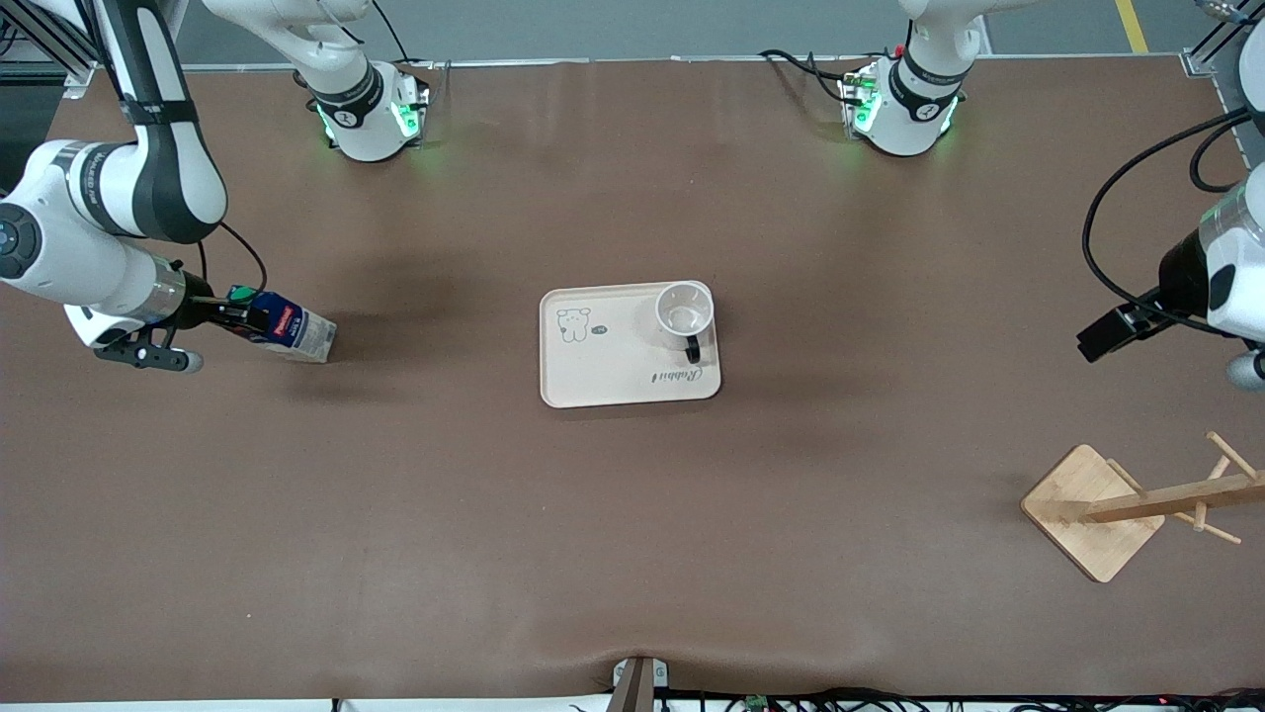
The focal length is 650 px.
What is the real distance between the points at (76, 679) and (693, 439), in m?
0.992
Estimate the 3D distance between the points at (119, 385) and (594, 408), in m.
0.829
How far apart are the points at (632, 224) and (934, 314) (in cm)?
56.3
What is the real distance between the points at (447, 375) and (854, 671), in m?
0.792
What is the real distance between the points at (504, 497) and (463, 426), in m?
0.142
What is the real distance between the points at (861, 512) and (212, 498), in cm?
104.2
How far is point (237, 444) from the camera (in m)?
1.094
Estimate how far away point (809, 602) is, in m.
0.986
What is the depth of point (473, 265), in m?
1.203
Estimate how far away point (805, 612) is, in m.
0.979
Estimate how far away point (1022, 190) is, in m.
1.236
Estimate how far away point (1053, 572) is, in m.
0.993
